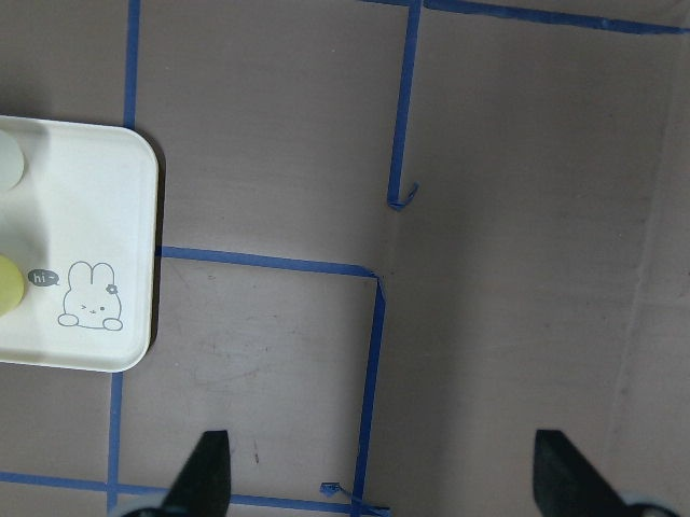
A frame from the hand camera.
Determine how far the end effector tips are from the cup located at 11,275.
420 mm
